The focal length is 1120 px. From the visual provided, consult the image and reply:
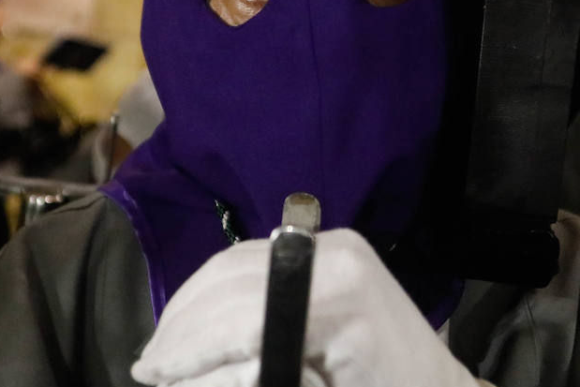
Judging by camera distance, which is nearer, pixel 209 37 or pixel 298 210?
pixel 298 210

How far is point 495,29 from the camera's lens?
1152mm

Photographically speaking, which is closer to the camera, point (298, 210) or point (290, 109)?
point (298, 210)

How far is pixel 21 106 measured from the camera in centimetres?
512

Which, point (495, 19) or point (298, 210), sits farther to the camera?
point (495, 19)

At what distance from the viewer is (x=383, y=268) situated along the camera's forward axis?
98cm

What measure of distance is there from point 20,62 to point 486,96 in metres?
6.01

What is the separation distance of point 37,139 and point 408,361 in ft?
11.8

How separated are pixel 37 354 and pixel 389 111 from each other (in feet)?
1.67

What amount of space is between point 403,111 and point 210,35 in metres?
0.22

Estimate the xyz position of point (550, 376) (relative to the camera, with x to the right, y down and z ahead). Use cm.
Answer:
(31, 22, 132)

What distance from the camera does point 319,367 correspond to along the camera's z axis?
94 centimetres

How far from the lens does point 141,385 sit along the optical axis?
4.48 ft

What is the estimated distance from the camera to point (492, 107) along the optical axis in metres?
1.18

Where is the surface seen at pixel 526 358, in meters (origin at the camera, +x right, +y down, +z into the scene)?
(0.28, 0.19, 1.32)

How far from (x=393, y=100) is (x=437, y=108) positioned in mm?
78

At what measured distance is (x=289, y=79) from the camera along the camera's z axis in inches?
46.0

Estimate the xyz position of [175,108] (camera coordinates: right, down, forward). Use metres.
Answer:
(-0.13, -0.10, 1.27)

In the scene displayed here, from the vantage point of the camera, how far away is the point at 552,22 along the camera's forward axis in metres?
1.16

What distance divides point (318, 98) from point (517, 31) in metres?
0.22

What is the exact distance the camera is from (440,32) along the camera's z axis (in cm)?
123
